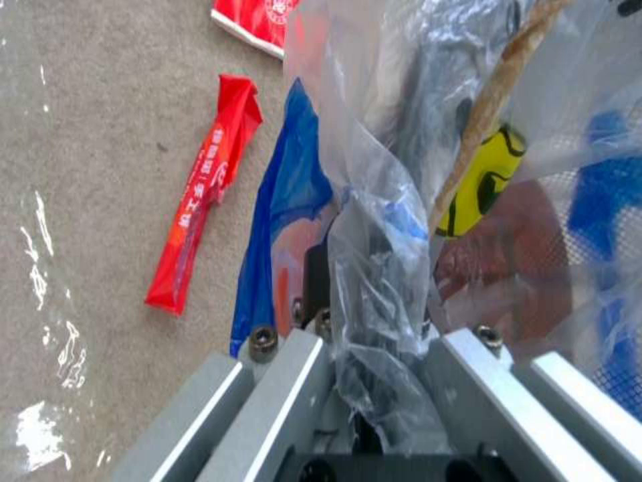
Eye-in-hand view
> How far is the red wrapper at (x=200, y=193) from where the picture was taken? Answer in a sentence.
The estimated depth of the red wrapper at (x=200, y=193) from the camera is 38.0 centimeters.
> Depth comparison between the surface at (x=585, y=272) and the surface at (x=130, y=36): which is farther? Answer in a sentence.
Between the surface at (x=585, y=272) and the surface at (x=130, y=36), the object deeper in the scene is the surface at (x=130, y=36).
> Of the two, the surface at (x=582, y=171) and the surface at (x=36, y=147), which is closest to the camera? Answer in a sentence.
Of the surface at (x=582, y=171) and the surface at (x=36, y=147), the camera is closer to the surface at (x=582, y=171).
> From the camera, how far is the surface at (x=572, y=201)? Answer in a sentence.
The camera sees the surface at (x=572, y=201) at a depth of 19.2 centimeters.
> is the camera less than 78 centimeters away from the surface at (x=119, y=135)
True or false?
true
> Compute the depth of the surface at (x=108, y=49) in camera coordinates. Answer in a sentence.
The surface at (x=108, y=49) lies at roughly 38.1 centimeters from the camera.
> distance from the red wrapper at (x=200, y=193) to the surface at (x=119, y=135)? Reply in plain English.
Straight-line distance, the red wrapper at (x=200, y=193) to the surface at (x=119, y=135): 10.6 centimeters.
